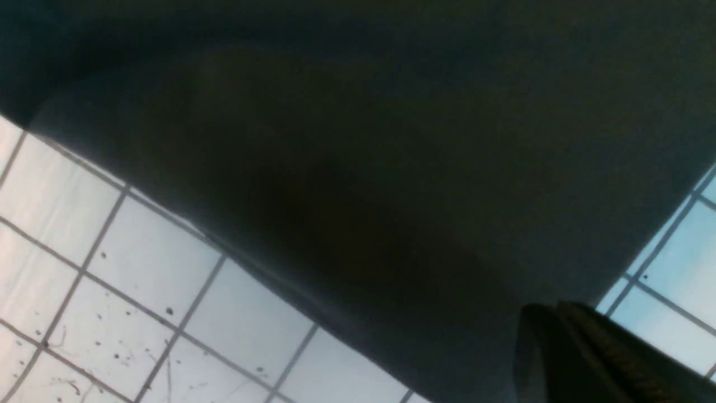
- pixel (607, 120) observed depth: 196 millimeters
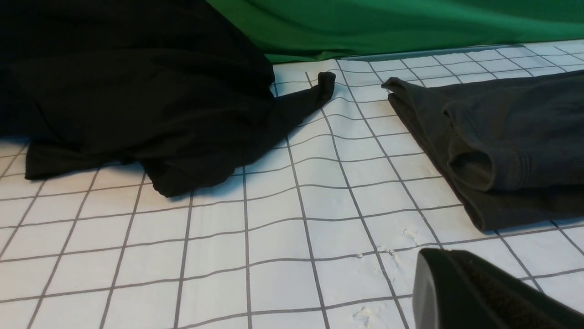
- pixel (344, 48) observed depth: 617 millimeters
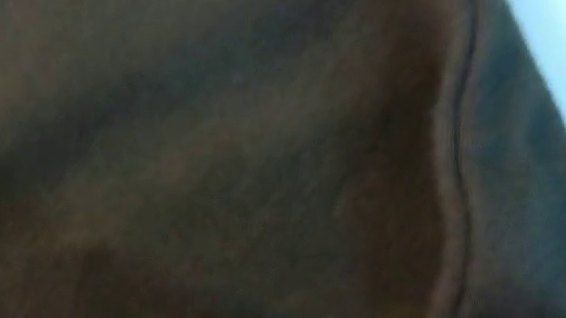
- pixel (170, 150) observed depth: 130 millimeters
